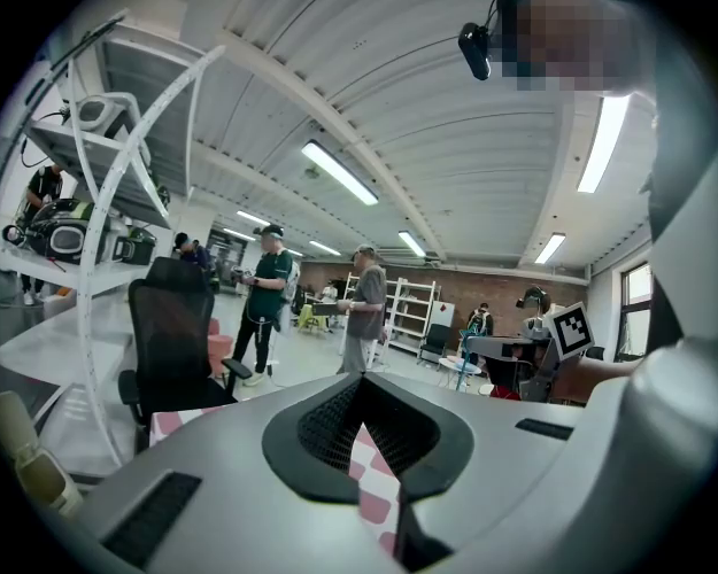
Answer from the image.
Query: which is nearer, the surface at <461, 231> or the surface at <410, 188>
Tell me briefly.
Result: The surface at <410, 188>, I think.
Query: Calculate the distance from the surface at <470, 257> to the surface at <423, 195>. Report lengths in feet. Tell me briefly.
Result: About 8.9 feet, straight-line.
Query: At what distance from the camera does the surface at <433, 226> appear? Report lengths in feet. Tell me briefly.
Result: Roughly 10.6 feet from the viewpoint.
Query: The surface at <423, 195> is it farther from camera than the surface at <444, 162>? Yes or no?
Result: Yes.
